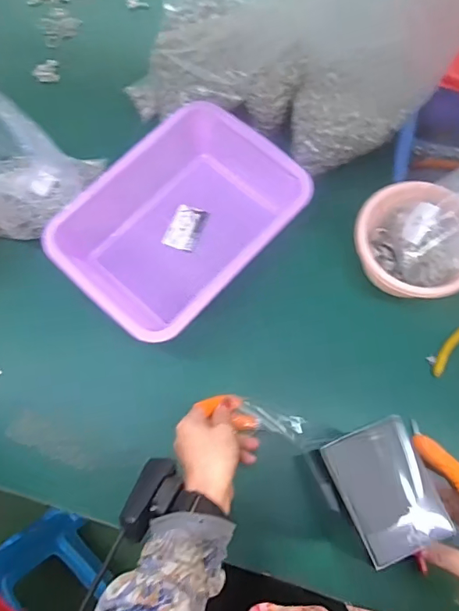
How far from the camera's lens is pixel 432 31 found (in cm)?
57.5

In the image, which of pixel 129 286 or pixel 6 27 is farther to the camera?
pixel 6 27

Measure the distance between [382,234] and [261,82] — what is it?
278 millimetres

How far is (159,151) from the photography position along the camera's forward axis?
671 millimetres

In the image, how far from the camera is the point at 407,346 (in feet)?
2.03

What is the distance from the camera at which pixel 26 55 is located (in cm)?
77.6

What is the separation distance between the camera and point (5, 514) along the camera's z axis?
1.18 metres

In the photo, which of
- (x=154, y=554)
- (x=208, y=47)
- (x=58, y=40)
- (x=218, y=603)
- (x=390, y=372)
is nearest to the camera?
(x=154, y=554)

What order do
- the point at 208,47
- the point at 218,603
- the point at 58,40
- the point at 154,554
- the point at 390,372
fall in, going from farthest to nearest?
the point at 58,40 → the point at 208,47 → the point at 390,372 → the point at 218,603 → the point at 154,554

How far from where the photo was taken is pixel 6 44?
0.79m

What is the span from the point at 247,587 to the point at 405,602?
7.06 inches

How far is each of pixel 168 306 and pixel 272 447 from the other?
23.2 centimetres

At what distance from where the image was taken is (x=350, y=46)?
64.7 cm

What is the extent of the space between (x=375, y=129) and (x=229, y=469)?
483mm

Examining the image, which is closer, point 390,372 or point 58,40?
point 390,372

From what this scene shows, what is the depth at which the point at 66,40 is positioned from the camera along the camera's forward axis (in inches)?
31.41

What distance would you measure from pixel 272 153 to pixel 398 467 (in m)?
0.42

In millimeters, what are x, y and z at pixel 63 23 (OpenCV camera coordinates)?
(-285, -486, 801)

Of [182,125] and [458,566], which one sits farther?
[182,125]

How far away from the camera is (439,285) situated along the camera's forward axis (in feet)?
1.88

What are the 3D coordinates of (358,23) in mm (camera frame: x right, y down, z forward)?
(177, -385, 629)

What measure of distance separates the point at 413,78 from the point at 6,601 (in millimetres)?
1040

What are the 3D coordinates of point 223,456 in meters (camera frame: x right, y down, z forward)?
(-0.005, 0.142, 0.443)
